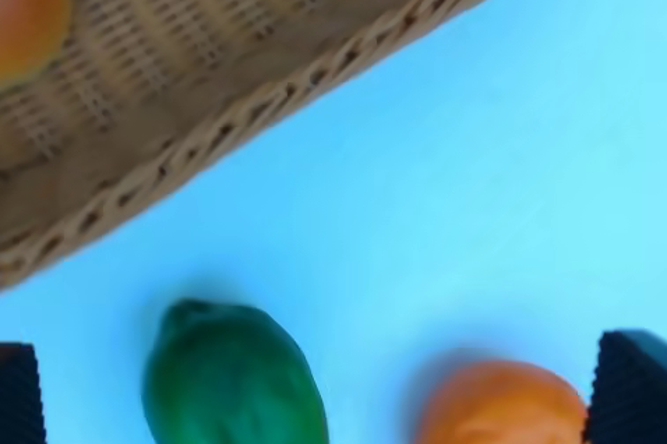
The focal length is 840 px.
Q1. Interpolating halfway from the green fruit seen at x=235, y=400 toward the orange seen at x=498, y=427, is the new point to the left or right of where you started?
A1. Right.

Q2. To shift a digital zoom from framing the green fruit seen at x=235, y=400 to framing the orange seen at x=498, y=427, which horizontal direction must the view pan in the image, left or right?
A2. Right.

